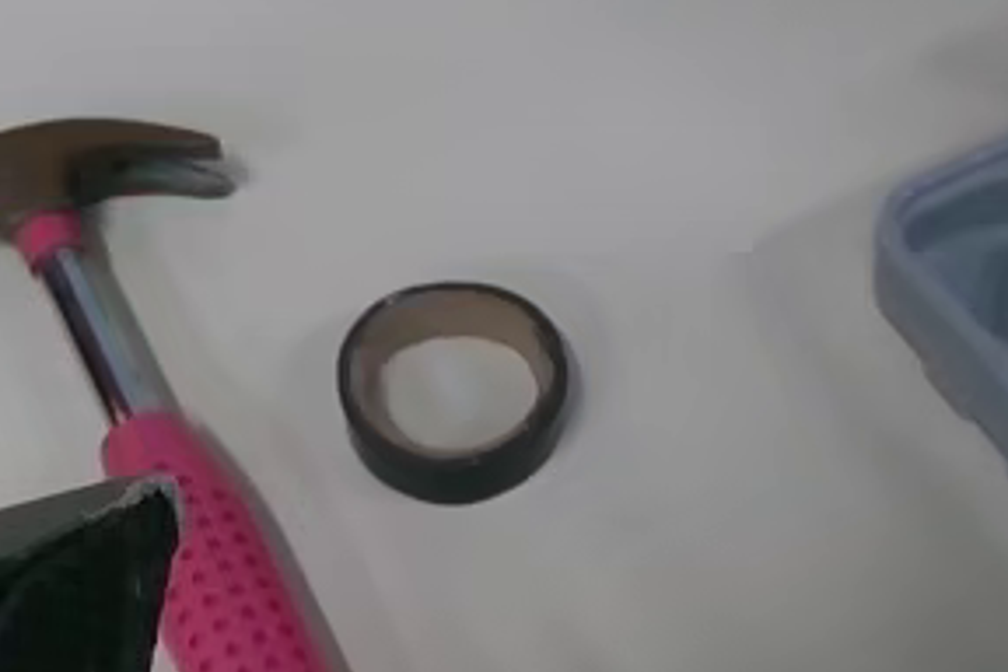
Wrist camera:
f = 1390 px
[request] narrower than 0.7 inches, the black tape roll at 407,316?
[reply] no
